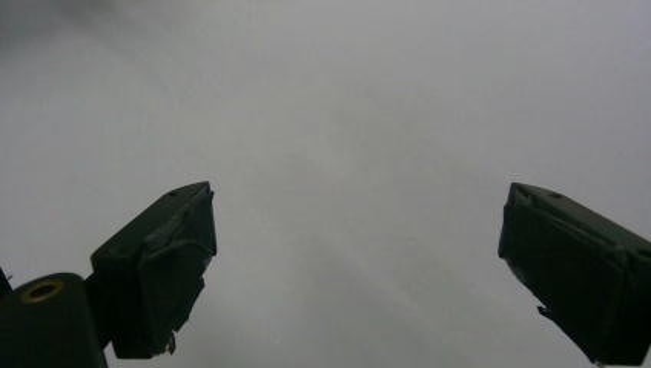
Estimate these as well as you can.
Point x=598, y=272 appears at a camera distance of 6.3 centimeters.
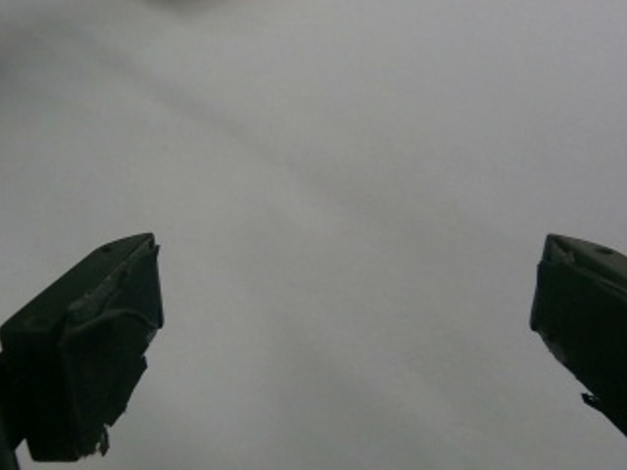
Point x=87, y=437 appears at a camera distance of 6.5 centimeters.
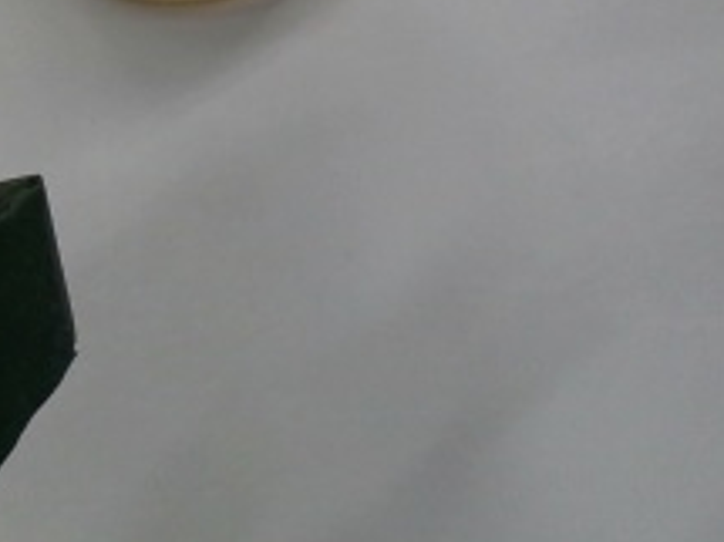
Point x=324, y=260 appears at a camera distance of 21.0 centimeters.
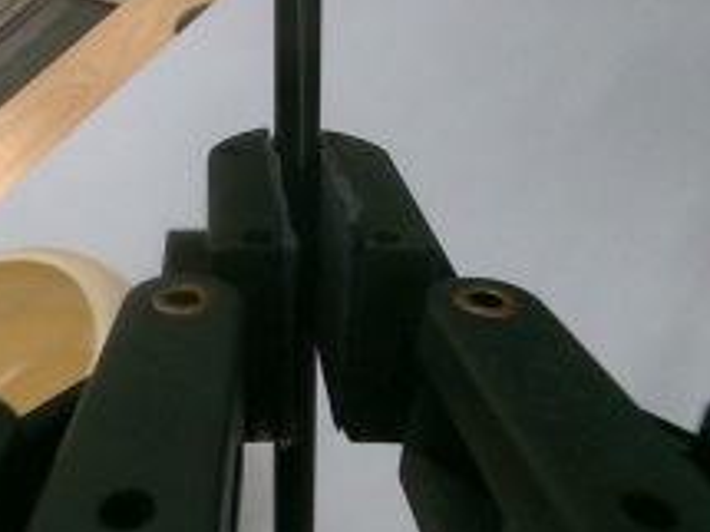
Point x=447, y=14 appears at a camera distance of 43.1 centimeters.
